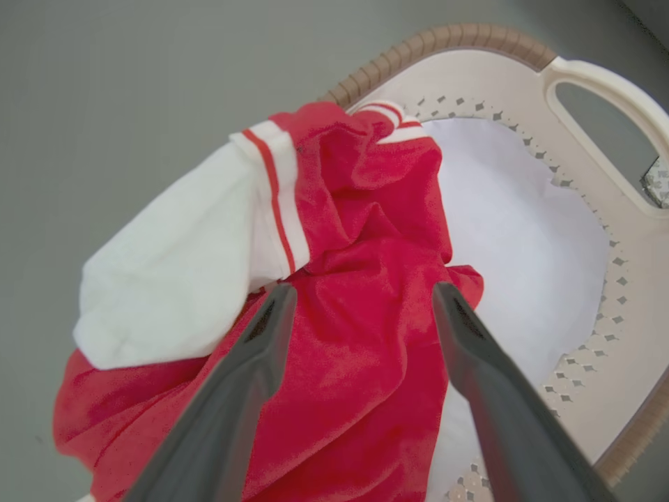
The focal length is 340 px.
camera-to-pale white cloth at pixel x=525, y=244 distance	24.4 centimetres.
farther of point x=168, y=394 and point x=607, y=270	Point x=607, y=270.
